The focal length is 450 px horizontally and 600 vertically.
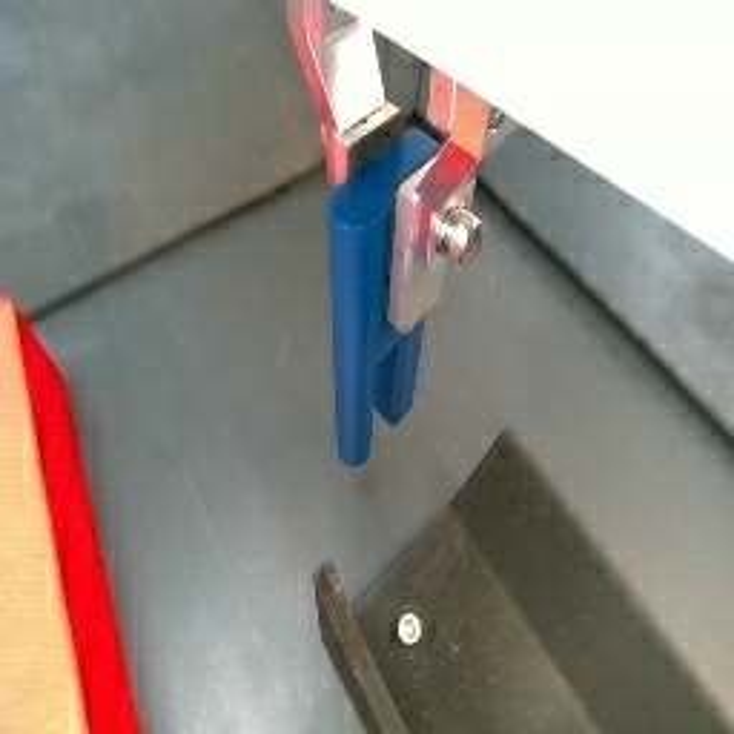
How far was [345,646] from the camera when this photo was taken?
0.140 m

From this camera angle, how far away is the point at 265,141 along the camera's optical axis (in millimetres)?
312

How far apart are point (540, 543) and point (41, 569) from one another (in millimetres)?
197

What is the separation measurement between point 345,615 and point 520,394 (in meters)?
0.162

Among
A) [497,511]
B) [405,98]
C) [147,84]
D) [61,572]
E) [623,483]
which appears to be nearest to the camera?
[61,572]

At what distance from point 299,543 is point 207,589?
0.147 ft

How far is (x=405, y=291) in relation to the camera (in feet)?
0.443

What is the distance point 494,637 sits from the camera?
0.644 ft

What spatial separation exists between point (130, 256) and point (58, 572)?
0.549 feet

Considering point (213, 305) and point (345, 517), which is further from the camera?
point (213, 305)

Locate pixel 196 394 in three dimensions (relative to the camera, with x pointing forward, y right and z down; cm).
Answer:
(25.3, -9.1, 1.0)

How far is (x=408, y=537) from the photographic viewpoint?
0.222m

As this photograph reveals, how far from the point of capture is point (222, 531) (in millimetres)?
219

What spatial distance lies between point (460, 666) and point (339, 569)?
0.204ft

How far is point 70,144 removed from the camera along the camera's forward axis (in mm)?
261

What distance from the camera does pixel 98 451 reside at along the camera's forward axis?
23.5cm

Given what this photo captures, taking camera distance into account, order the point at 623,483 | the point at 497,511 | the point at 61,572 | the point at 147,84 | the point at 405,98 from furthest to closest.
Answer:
1. the point at 405,98
2. the point at 147,84
3. the point at 623,483
4. the point at 497,511
5. the point at 61,572

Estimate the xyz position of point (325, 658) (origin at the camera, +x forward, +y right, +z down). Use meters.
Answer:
(0.197, -0.015, 0.095)

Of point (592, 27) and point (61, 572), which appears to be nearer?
point (592, 27)

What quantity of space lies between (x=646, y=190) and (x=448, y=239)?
0.175 feet

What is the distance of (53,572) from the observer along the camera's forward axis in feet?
0.525

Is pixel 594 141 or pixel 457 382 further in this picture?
pixel 457 382

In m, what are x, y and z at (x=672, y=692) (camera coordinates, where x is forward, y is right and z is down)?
(0.167, 0.118, 0.091)
